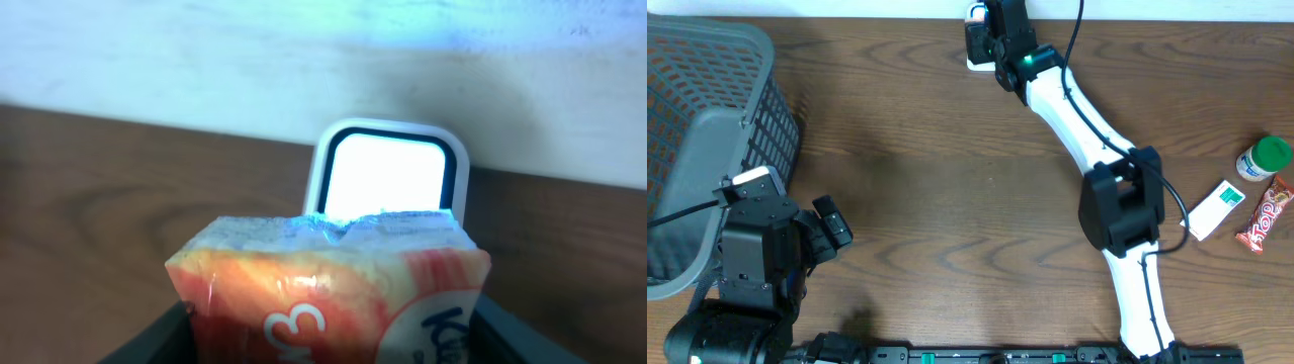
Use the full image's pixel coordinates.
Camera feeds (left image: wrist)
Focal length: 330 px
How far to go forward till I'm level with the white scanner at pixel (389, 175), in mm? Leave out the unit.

98

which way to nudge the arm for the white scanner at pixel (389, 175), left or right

right

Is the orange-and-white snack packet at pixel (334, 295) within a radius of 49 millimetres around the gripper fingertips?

yes

